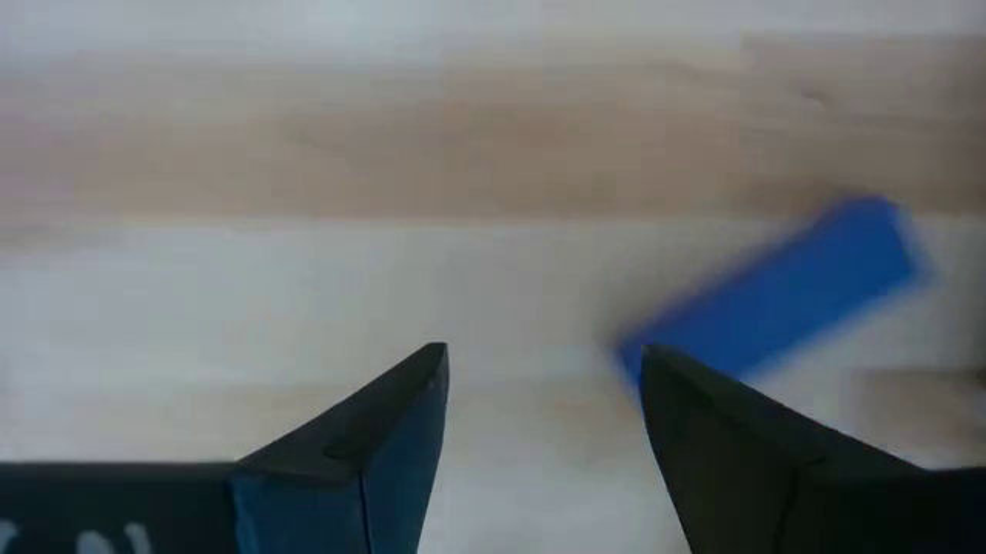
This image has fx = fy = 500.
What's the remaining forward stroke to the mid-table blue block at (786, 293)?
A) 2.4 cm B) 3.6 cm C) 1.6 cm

B

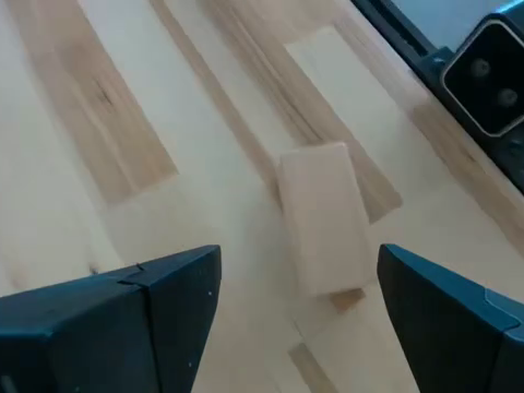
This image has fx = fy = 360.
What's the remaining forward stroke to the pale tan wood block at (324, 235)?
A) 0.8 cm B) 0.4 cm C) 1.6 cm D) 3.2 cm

D

